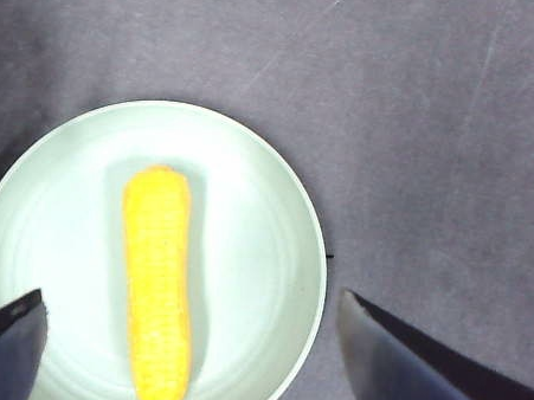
**How far apart are the fingertips and the corn, in centimeters? No need to be exact. Digits only.**
16

**Looking down the gripper's axis, how far ahead of the tips is the smooth pale-green plate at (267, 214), in centimeters? No need to be exact. Digits only.**
19

**What's the lateral misalignment of the smooth pale-green plate relative to the jaws, in centimeters? No need to be exact. Digits only. Positive means right.**
5

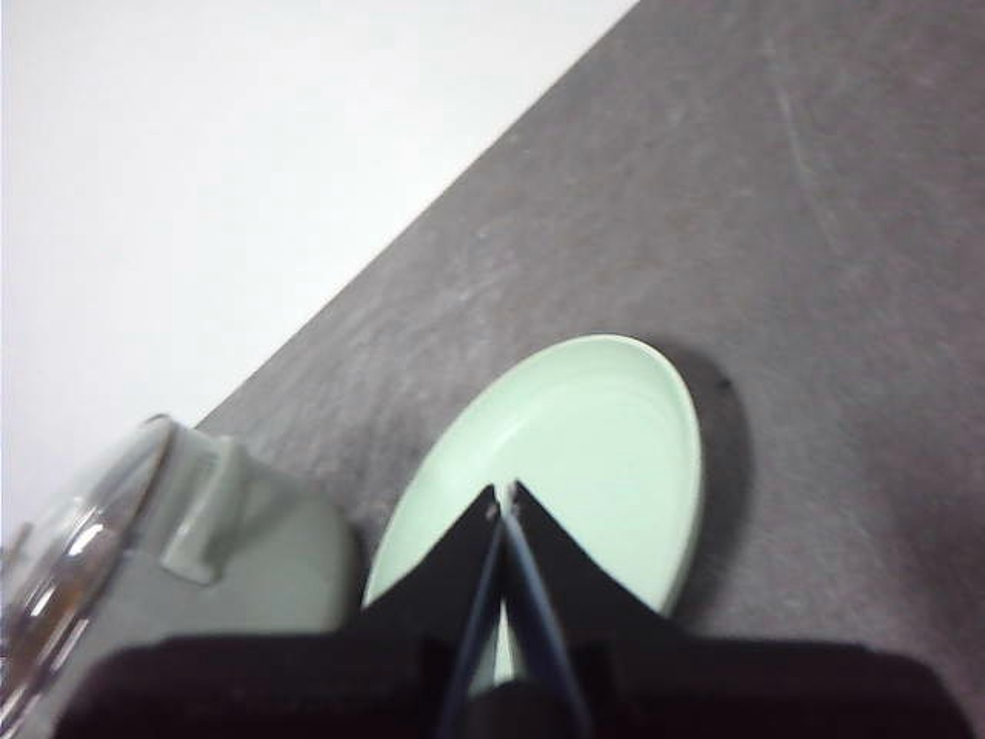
**How far apart are the fingertips and the plate at (601, 447), in centimeters? No need to be exact. Digits only.**
20

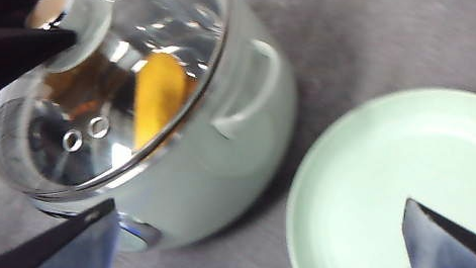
**How far apart are the fingertips and the corn at (160, 96), in centimeters? No need to be exact. Digits only.**
30

